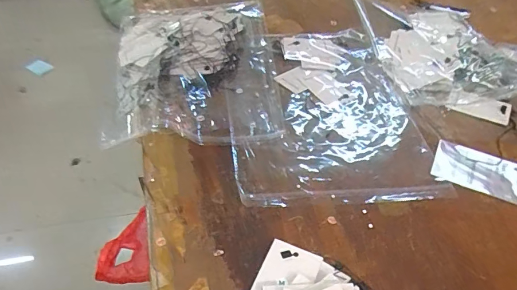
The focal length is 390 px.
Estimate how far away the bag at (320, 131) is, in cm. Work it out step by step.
Opposite edges: (237, 187), (453, 187)
Physical span ≈ 30.3 cm
Apparent span = 453 − 237 = 216 px
Distance = focal length × physical span / apparent span = 390 × 30.3 / 216 = 54.7 cm
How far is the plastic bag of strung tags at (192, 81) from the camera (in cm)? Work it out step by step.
Opposite edges: (104, 133), (283, 133)
Physical span ≈ 27.3 cm
Apparent span = 283 − 104 = 179 px
Distance = focal length × physical span / apparent span = 390 × 27.3 / 179 = 59.5 cm
